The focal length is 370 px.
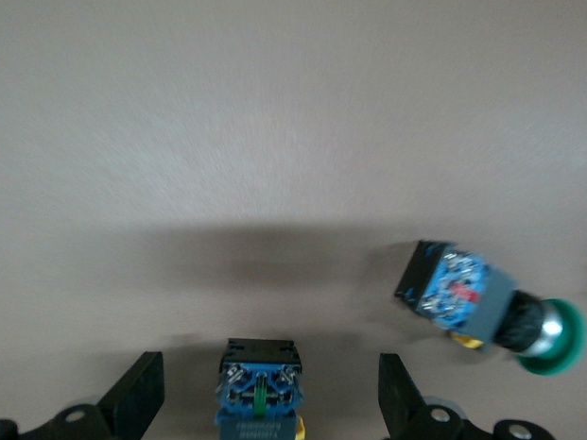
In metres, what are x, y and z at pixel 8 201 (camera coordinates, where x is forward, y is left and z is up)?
(0.171, 0.133, 0.009)

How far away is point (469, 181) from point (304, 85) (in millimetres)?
102

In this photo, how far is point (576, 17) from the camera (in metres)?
0.205

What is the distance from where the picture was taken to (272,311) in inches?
7.40

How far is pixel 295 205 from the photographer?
0.614 feet

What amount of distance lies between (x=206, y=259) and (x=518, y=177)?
175 millimetres

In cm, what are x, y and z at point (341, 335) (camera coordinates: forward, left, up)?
(19.3, -2.5, -6.1)

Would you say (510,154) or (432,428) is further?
(510,154)

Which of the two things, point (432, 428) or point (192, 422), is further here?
point (192, 422)

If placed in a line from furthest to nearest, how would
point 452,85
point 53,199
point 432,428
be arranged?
1. point 452,85
2. point 53,199
3. point 432,428

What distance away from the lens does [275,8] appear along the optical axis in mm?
183

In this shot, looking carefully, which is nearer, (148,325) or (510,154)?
(148,325)

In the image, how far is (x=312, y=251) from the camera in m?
0.189

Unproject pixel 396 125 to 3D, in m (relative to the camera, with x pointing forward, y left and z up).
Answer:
(0.192, -0.054, 0.050)

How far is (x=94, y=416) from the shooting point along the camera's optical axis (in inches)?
4.08

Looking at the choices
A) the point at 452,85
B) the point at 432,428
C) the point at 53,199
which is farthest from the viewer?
the point at 452,85

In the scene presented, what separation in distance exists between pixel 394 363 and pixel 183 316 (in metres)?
0.103

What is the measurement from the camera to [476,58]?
0.646ft

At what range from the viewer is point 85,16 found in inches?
6.79

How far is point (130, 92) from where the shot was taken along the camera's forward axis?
176mm

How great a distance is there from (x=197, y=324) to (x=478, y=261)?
0.144 m

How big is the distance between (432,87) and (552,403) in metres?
0.194

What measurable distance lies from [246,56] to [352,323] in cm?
14.7
